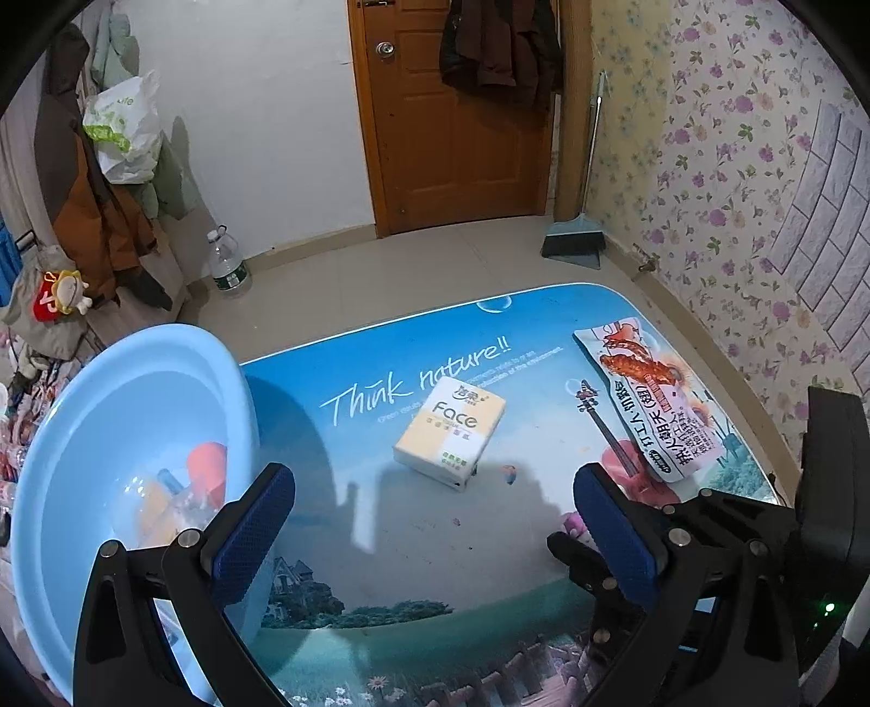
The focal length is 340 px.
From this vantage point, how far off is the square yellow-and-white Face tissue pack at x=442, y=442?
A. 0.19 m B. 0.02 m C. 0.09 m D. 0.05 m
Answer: A
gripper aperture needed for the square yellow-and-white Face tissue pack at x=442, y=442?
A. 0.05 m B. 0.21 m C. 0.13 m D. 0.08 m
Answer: A
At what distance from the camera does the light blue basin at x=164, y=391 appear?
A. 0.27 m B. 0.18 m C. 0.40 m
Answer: B
